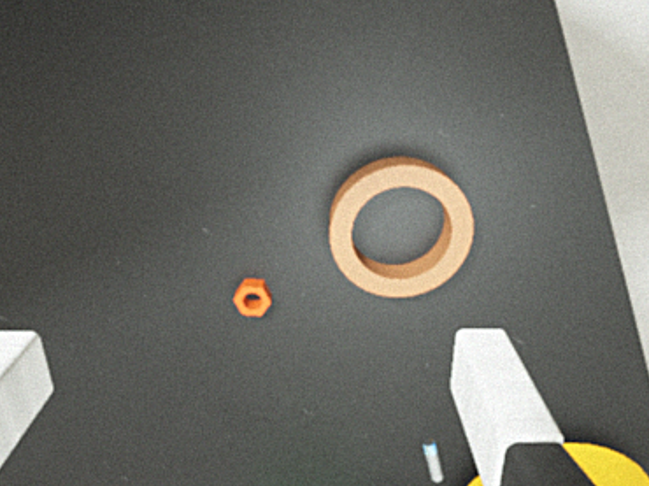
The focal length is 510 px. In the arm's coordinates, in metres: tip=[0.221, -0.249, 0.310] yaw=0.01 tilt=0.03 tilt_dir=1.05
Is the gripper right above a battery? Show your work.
Battery: pixel (432, 460)
Where the gripper would land: (295, 112)
Gap right in the picture: about 0.120 m
Gap up in the picture: about -0.325 m
Picture right, in the arm's axes = (cos(yaw), sin(yaw)) = (cos(0.01), sin(0.01)) = (1.000, 0.010)
Picture up, in the arm's axes = (-sin(yaw), cos(yaw)) = (-0.010, 1.000)
Move = gap right * picture right + gap up * picture up = 0.120 * (1.000, 0.010) + (-0.325) * (-0.010, 1.000) = (0.123, -0.324) m
Goal = tip + move = (0.221, -0.249) + (0.123, -0.324) = (0.344, -0.573) m
Distance to move = sqrt(0.123^2 + (-0.324)^2) = 0.347 m
Lined up (within 0.02 m)? 0.347 >= 0.02, so no
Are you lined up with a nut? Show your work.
Nut: pixel (253, 288)
Where the gripper would land: (295, 112)
Gap right in the picture: about -0.036 m
Gap up in the picture: about -0.139 m
Picture right, in the arm's axes = (cos(yaw), sin(yaw)) = (cos(0.01), sin(0.01)) = (1.000, 0.010)
Picture up, in the arm's axes = (-sin(yaw), cos(yaw)) = (-0.010, 1.000)
Move = gap right * picture right + gap up * picture up = -0.036 * (1.000, 0.010) + (-0.139) * (-0.010, 1.000) = (-0.035, -0.139) m
Goal = tip + move = (0.221, -0.249) + (-0.035, -0.139) = (0.186, -0.388) m
Distance to move = sqrt((-0.035)^2 + (-0.139)^2) = 0.143 m
Lined up (within 0.02 m)? 0.143 >= 0.02, so no
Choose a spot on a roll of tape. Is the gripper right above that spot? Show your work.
Roll of tape: pixel (421, 267)
Where the gripper would land: (295, 112)
Gap right in the picture: about 0.097 m
Gap up in the picture: about -0.121 m
Picture right, in the arm's axes = (cos(yaw), sin(yaw)) = (cos(0.01), sin(0.01)) = (1.000, 0.010)
Picture up, in the arm's axes = (-sin(yaw), cos(yaw)) = (-0.010, 1.000)
Move = gap right * picture right + gap up * picture up = 0.097 * (1.000, 0.010) + (-0.121) * (-0.010, 1.000) = (0.098, -0.120) m
Goal = tip + move = (0.221, -0.249) + (0.098, -0.120) = (0.319, -0.369) m
Distance to move = sqrt(0.098^2 + (-0.120)^2) = 0.155 m
Lined up (within 0.02 m)? 0.155 >= 0.02, so no
